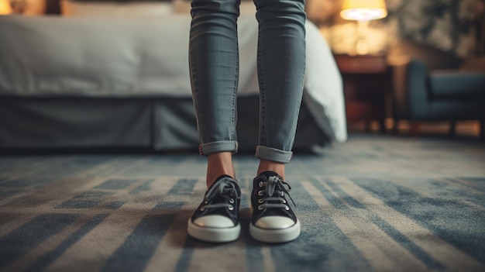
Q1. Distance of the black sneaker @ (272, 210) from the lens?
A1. ~106.0 centimeters.

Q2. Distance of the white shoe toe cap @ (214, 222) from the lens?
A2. ~101.2 centimeters.

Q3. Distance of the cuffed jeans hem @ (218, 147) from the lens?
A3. ~112.2 centimeters.

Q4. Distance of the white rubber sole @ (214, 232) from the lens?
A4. ~99.7 centimeters.

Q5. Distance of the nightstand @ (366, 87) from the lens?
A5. ~372.2 centimeters.

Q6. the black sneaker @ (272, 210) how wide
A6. ~8.8 centimeters.

